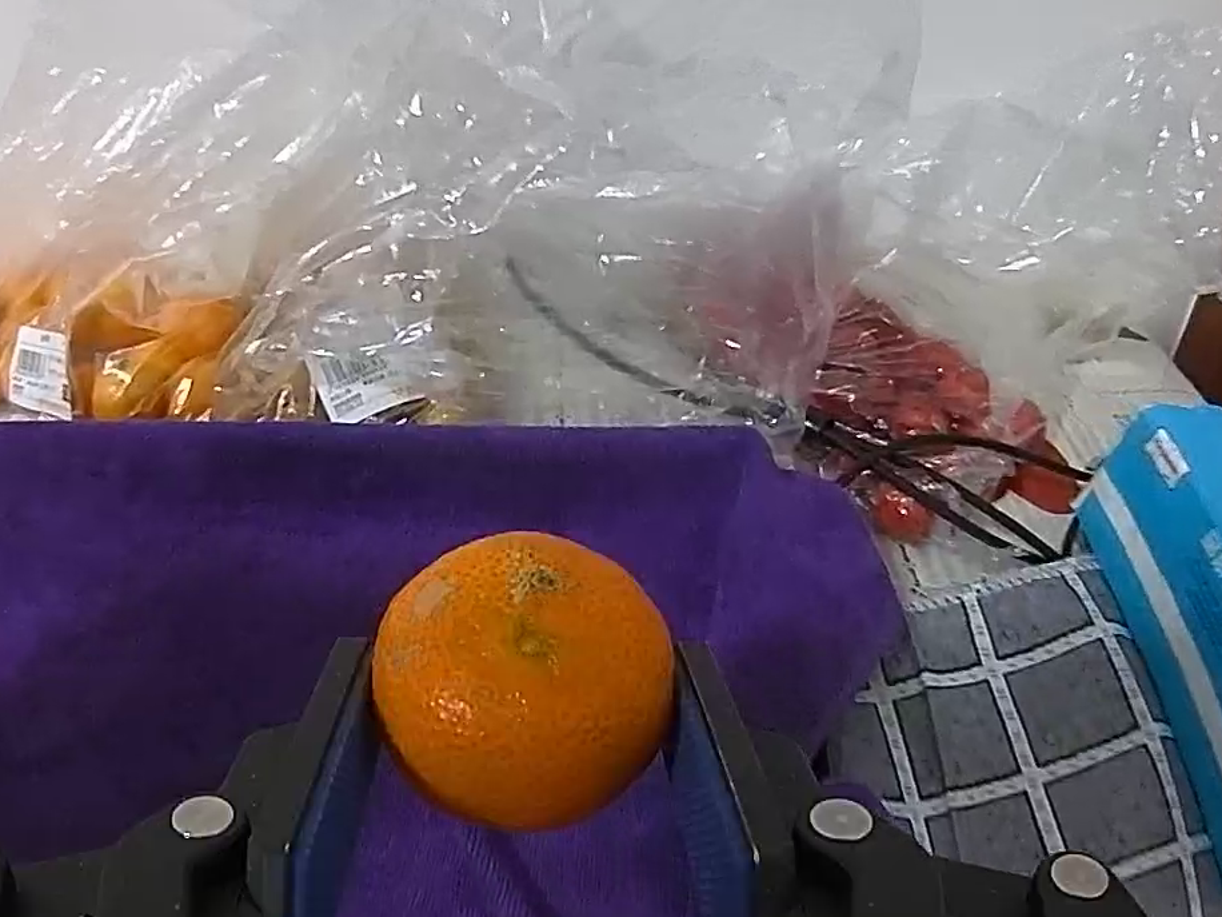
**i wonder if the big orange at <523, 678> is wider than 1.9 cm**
yes

